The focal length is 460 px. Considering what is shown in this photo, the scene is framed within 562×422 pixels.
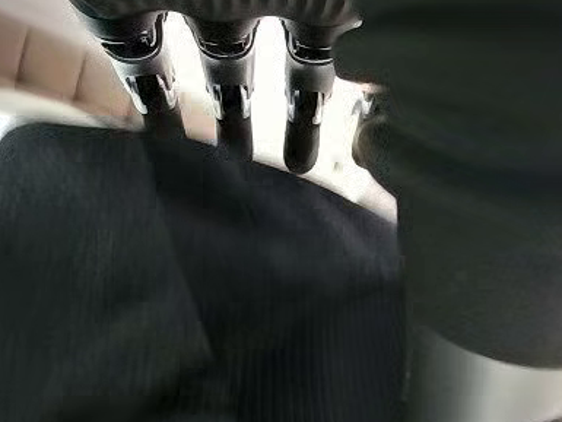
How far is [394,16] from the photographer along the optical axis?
2.49 inches

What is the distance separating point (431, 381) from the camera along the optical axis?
8.1 centimetres

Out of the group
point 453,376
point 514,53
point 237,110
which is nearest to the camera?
point 514,53

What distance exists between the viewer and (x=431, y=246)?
0.072m

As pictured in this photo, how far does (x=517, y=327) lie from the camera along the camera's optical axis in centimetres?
6.9

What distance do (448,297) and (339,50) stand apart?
1.69 inches

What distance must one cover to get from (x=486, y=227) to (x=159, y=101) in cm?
10.8

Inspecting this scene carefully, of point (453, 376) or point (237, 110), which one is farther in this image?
point (237, 110)

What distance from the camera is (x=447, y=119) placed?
0.212 feet

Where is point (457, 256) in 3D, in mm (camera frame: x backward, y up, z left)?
(-69, -7, -27)

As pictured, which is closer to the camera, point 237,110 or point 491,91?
point 491,91

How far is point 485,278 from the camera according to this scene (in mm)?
67

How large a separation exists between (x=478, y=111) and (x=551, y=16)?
0.012 m

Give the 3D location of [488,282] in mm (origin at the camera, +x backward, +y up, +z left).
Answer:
(-67, -11, -30)

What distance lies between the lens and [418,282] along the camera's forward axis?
7.7 centimetres

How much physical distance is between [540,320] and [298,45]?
0.343ft

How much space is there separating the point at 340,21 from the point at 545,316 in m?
0.068

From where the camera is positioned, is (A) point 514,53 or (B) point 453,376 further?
(B) point 453,376

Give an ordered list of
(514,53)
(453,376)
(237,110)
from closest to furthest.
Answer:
(514,53) < (453,376) < (237,110)

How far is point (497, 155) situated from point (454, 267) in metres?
0.018

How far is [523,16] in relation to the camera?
5.3 cm

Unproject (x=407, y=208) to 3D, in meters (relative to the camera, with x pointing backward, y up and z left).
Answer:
(-0.074, 0.000, -0.020)

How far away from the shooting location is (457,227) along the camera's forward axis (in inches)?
2.64
